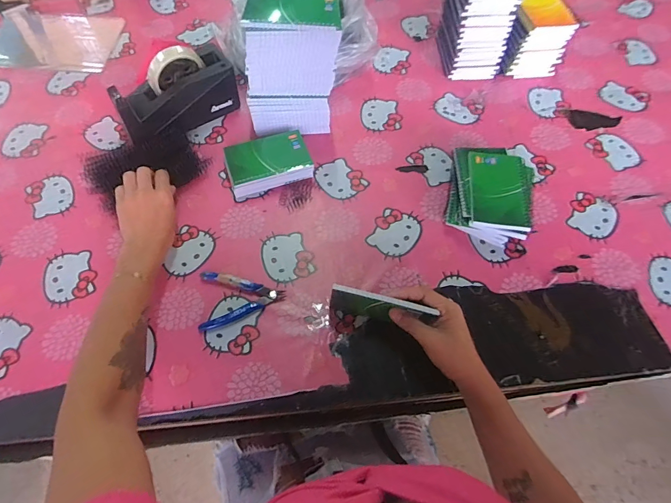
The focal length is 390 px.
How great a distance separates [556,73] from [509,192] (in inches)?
15.52

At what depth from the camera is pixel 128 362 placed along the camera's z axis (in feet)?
1.316

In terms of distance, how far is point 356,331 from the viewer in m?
0.542

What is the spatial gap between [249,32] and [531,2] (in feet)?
2.057

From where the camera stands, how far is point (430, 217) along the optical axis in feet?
2.088

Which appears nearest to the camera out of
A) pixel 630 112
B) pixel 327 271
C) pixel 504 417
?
pixel 504 417

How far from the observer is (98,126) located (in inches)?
26.52

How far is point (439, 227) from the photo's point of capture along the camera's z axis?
2.069 ft

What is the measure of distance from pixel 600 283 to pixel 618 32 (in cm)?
63.8

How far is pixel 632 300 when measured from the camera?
0.597 m

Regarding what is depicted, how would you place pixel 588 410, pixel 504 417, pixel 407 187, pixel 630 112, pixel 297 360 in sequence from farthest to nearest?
pixel 588 410
pixel 630 112
pixel 407 187
pixel 297 360
pixel 504 417

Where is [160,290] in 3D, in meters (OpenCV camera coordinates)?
(-0.254, 0.056, 0.544)

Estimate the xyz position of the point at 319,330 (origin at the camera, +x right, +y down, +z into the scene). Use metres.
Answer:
(-0.023, 0.109, 0.538)

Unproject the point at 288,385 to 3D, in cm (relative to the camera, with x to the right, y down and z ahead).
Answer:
(-6.2, 17.4, 50.1)

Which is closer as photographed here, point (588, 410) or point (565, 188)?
point (565, 188)

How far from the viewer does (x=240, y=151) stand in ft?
2.042

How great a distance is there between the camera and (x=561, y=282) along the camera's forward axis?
600 mm

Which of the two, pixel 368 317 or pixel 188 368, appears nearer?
pixel 188 368

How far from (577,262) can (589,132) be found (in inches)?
11.22

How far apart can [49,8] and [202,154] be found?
579mm

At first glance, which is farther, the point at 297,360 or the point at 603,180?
the point at 603,180

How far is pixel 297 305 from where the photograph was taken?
550 mm

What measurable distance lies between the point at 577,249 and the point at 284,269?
46.0 cm
